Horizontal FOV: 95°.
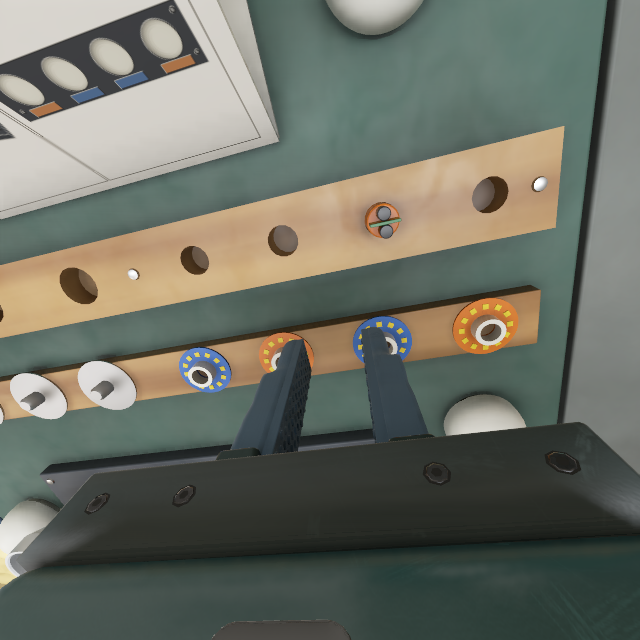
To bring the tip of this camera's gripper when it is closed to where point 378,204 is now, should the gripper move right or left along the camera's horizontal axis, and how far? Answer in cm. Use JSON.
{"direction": "right", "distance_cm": 2.4}

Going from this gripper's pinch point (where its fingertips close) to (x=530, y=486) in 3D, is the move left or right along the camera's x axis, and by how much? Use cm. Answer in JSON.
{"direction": "right", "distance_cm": 2.6}

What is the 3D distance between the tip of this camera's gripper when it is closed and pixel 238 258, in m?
0.088

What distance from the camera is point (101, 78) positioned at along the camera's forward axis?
0.122 m

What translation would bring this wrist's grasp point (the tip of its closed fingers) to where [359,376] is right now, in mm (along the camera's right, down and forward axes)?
(24, 31, 87)

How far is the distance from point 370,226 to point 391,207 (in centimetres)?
1.7

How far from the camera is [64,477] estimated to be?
0.298m

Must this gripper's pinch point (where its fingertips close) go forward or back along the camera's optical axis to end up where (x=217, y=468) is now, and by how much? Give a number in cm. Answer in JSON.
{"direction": "back", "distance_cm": 8.7}

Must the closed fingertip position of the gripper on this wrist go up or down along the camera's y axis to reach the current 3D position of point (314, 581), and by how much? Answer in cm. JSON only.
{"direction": "down", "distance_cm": 2.1}

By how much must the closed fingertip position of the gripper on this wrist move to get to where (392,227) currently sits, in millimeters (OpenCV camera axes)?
(32, -67, 8)

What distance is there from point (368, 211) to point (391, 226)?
2.1 cm

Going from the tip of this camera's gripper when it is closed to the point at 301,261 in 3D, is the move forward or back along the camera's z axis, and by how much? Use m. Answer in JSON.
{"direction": "forward", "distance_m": 0.032}

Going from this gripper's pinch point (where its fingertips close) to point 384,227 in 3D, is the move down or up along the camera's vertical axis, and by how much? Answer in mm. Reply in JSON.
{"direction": "up", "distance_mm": 64}

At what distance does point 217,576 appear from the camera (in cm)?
4.4

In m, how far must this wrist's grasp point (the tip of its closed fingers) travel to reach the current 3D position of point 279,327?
0.085

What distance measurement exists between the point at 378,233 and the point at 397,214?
0.014 metres

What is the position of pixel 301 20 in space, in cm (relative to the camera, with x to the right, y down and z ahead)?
(-1.0, -15.7, 15.3)

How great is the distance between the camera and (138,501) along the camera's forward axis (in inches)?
2.41

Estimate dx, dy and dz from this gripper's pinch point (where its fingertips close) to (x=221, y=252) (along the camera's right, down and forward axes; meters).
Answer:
(-0.071, -0.059, 0.034)

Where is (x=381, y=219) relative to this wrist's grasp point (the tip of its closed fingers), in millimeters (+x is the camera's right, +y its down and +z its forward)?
(24, -68, -1)
